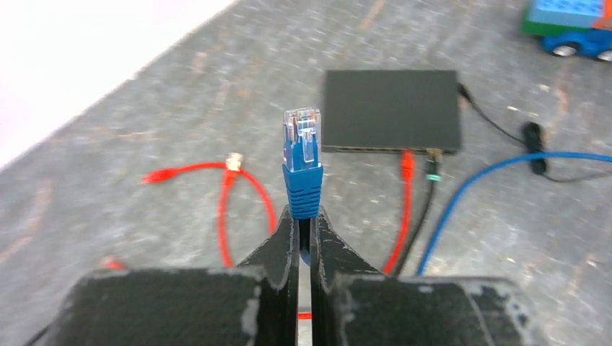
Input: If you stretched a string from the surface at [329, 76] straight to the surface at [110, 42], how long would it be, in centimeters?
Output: ~29.7 centimeters
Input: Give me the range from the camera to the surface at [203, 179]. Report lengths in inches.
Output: 15.6 inches or so.
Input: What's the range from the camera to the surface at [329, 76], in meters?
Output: Maybe 0.385 meters.
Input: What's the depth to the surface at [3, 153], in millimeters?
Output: I'd estimate 431 millimeters.
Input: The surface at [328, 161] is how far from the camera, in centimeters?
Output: I'd say 38.4 centimeters.
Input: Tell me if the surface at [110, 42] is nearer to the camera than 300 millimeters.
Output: no
